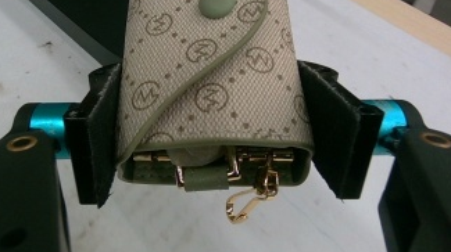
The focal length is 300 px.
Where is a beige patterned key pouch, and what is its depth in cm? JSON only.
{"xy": [213, 112], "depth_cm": 8.3}
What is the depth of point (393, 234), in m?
0.07
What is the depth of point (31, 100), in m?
0.21
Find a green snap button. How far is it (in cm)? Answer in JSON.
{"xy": [217, 2], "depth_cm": 9.3}
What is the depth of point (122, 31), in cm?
25.2
